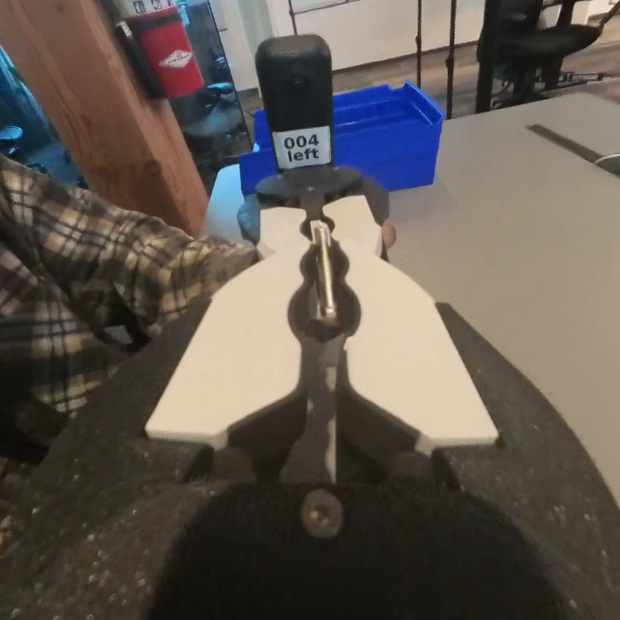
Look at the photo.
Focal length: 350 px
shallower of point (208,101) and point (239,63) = point (208,101)
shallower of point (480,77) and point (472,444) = point (472,444)
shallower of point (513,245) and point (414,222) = point (513,245)
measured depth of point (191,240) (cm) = 39.9
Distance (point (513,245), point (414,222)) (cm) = 12.2
